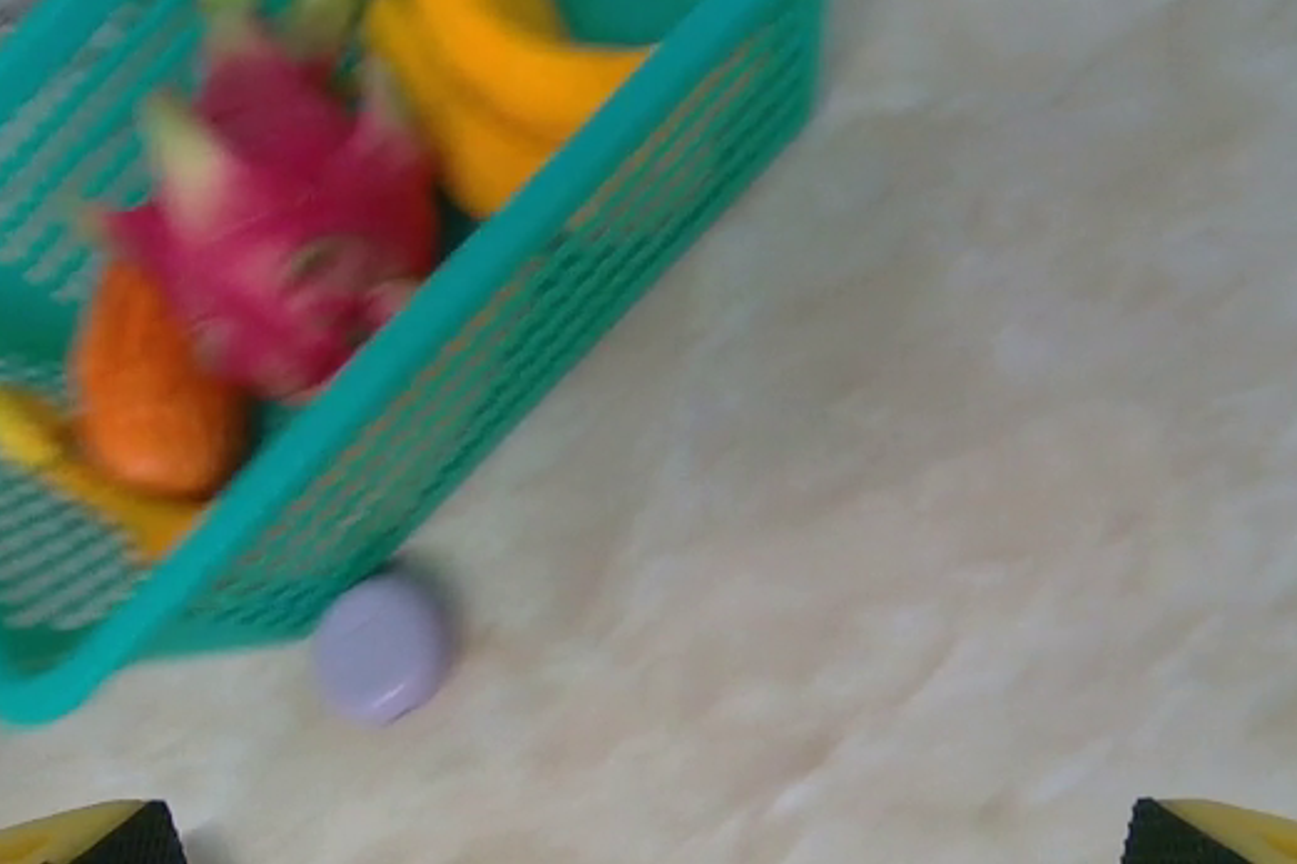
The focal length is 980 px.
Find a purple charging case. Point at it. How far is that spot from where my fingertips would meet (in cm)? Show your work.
Where the fingertips would meet: at (656, 851), depth ≈ 9.3 cm
Purple charging case: at (379, 643), depth ≈ 32.2 cm
Ahead = object depth − fingertip depth = 32.2 − 9.3 = 22.9 cm
Right of the fingertips ≈ -9.0 cm
Down from the fingertips ≈ 1.8 cm
Total distance = √(ahead² + right² + down²) = √(22.9² + (-9.0)² + 1.8²) = 24.7 cm
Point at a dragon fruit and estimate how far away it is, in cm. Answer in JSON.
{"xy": [277, 245], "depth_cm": 29.9}
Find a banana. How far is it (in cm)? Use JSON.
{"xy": [479, 26], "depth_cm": 33.8}
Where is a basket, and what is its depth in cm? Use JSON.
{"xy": [501, 372], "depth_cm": 31.1}
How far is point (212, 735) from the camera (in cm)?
35.8
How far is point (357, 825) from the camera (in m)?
0.324
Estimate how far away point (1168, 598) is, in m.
0.263
